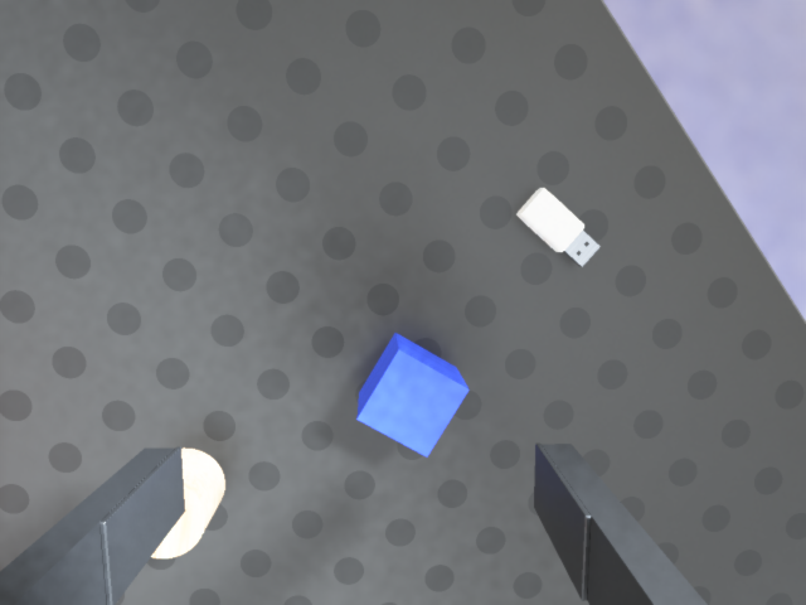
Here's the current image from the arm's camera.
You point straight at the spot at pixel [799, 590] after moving 22.0 centimetres to the right and 11.6 centimetres down.
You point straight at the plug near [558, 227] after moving 8.1 centimetres to the right and 7.0 centimetres up.
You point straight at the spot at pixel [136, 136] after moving 9.8 centimetres to the left and 10.8 centimetres up.
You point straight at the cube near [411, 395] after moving 1.6 centimetres to the right and 0.4 centimetres up.
